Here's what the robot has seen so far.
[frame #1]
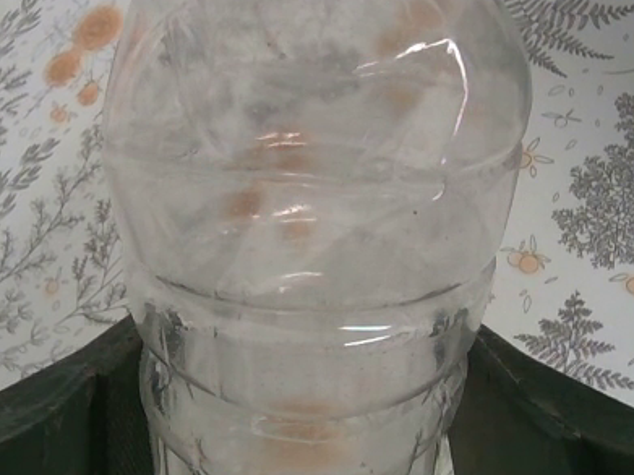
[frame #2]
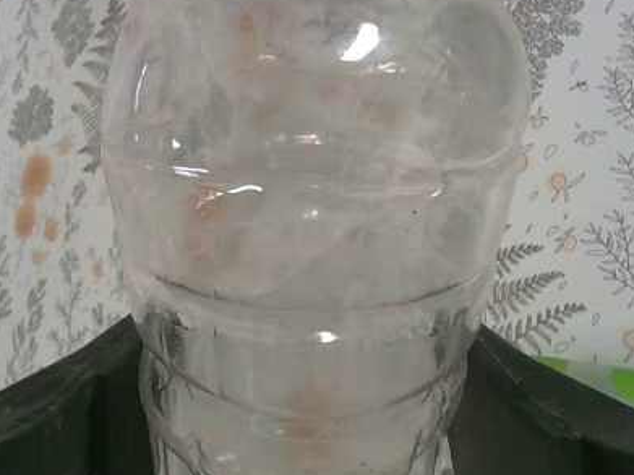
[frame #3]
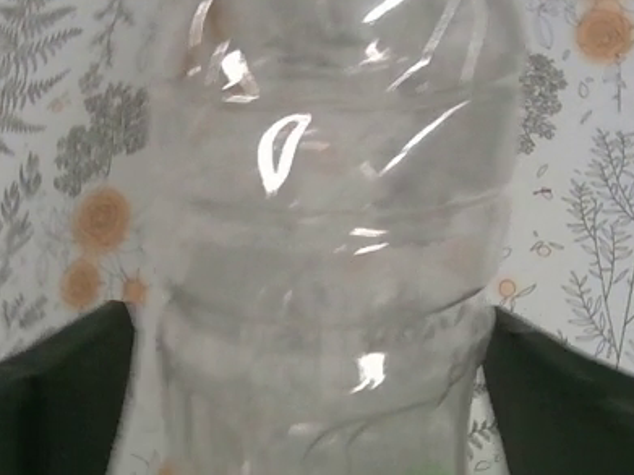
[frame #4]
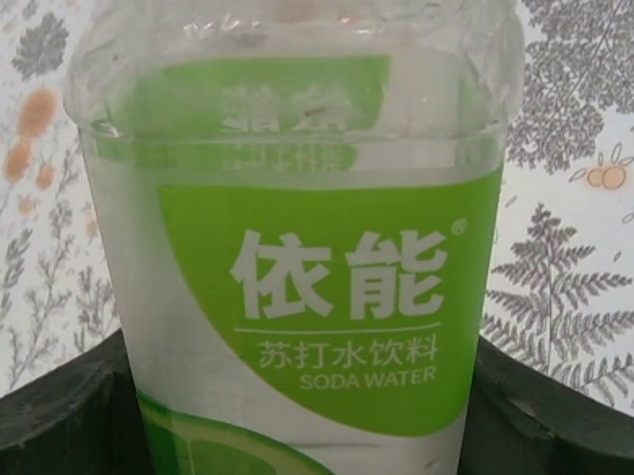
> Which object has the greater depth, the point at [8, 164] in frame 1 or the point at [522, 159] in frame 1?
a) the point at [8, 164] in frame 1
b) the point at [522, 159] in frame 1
a) the point at [8, 164] in frame 1
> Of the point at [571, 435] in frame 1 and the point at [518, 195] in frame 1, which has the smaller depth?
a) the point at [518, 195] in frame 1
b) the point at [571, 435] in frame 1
b) the point at [571, 435] in frame 1
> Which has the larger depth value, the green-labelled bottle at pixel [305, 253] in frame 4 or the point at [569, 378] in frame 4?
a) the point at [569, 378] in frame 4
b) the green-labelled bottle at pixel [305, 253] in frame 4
a) the point at [569, 378] in frame 4
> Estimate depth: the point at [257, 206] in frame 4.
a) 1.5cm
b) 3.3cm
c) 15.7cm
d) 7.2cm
d) 7.2cm
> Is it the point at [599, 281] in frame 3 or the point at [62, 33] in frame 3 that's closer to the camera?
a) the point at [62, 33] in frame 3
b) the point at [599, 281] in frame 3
b) the point at [599, 281] in frame 3
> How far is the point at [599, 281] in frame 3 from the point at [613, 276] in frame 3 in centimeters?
0.7cm
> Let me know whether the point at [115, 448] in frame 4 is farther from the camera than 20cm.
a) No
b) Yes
a) No
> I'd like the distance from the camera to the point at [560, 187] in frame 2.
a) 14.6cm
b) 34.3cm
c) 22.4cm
b) 34.3cm
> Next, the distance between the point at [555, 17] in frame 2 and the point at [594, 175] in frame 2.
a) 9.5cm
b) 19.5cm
a) 9.5cm
